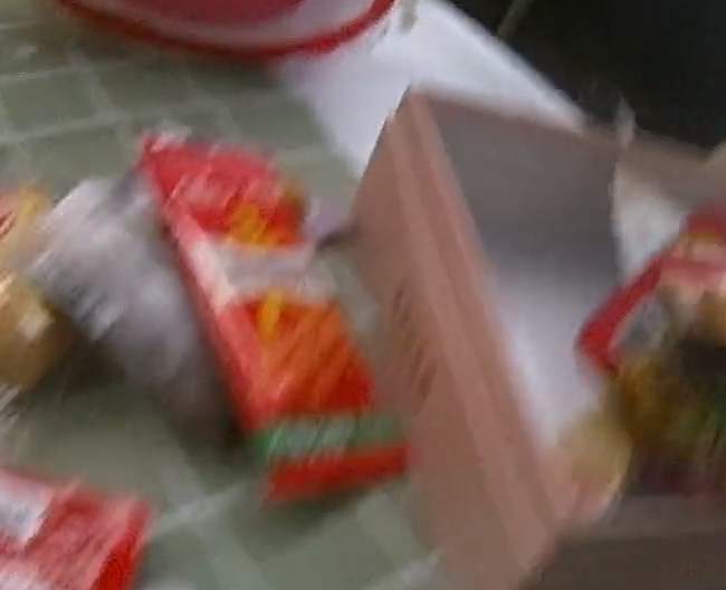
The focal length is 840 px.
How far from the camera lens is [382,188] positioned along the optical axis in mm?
323

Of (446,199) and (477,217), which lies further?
(477,217)

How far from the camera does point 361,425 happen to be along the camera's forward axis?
0.868ft

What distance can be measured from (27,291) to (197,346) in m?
0.056

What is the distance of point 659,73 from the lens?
80.90 inches

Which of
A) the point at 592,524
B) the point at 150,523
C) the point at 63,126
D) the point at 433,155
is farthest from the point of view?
the point at 63,126

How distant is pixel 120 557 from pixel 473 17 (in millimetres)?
2357

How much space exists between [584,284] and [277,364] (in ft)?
0.567

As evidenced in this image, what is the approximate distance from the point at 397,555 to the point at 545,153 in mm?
185

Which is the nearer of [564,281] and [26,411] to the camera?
[26,411]

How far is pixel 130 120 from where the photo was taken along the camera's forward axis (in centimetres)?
36.2

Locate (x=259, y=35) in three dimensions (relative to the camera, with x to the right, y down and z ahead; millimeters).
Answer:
(-55, -129, 401)

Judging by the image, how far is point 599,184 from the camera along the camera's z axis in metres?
0.361

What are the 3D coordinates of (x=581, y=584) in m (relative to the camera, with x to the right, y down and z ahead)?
(0.057, 0.078, 0.209)

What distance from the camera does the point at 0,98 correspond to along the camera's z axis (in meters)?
0.348

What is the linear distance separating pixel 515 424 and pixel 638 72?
2120 mm

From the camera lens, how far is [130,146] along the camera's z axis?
349mm

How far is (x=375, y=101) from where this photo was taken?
17.14 inches

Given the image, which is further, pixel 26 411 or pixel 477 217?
pixel 477 217

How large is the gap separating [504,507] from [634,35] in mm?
2143

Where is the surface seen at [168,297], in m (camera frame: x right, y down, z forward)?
(-0.061, 0.000, 0.258)

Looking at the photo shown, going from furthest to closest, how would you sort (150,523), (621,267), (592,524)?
(621,267)
(150,523)
(592,524)

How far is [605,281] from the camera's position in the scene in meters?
0.379
